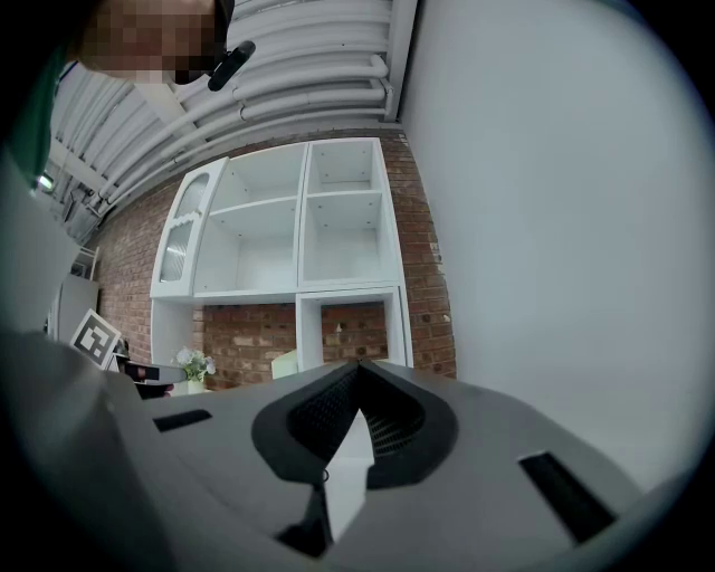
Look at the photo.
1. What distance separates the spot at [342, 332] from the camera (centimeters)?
About 73cm
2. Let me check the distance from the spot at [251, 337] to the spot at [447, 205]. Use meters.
About 1.15m
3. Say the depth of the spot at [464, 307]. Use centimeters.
About 67cm
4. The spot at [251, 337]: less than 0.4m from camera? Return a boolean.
False
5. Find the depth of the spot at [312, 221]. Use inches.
About 23in
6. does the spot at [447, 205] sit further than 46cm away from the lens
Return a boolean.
True
